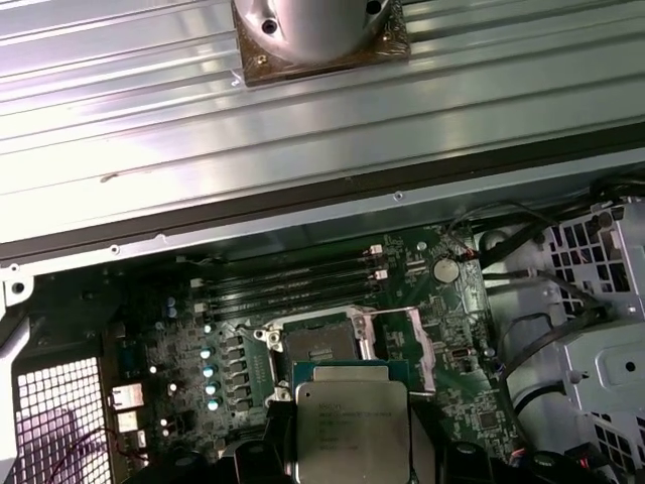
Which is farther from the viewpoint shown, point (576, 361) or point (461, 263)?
point (461, 263)

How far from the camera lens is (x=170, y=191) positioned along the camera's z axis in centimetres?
37.3

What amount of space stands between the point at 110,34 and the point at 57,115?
0.10 metres

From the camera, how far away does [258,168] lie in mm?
372

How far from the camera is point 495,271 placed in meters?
0.35

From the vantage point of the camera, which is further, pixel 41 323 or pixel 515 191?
pixel 515 191

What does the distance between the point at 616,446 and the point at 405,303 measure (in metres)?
0.19

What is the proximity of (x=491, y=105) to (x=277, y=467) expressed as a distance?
370mm

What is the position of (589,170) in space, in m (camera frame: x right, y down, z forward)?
(0.127, -0.036, 0.187)

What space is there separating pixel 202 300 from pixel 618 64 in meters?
0.44

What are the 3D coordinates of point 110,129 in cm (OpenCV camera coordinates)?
(-20.5, -11.4, 38.1)

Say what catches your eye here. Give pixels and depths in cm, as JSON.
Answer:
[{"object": "ribbed metal table", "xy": [151, 110], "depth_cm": 38.2}]

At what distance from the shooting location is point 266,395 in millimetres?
323

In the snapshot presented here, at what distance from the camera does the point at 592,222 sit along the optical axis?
0.28 meters

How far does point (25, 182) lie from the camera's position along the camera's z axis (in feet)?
1.23

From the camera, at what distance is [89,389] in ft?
0.92

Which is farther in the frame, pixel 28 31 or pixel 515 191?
pixel 28 31

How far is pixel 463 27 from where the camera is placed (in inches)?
15.03
